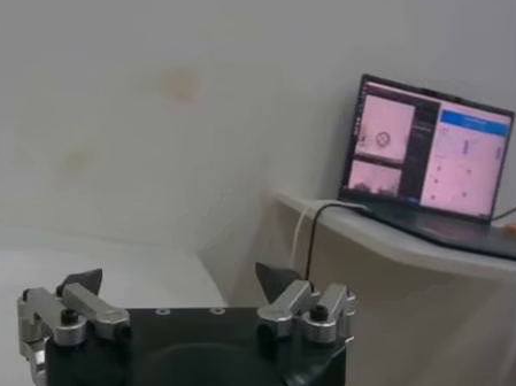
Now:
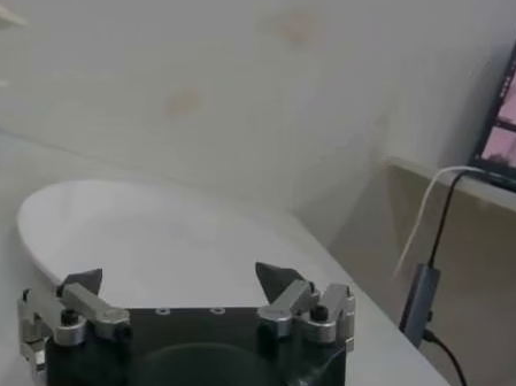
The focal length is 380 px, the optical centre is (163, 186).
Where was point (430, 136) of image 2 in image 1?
[306, 172]
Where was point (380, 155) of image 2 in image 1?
[267, 193]
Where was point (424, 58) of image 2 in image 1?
[290, 105]
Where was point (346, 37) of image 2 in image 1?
[221, 92]
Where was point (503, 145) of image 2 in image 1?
[363, 175]
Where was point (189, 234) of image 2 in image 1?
hidden
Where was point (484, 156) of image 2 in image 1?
[350, 186]
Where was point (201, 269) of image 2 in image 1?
hidden
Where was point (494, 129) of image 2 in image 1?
[354, 162]
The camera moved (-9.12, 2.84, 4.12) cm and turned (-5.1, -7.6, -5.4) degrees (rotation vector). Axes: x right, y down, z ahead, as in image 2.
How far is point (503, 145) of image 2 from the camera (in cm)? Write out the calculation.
Match in image 1: (363, 175)
Lens distortion: too large to triangulate
Estimated depth ≈ 64.3 cm
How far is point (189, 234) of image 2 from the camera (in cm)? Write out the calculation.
Match in image 1: hidden, so can't triangulate
Estimated depth ≈ 46.8 cm
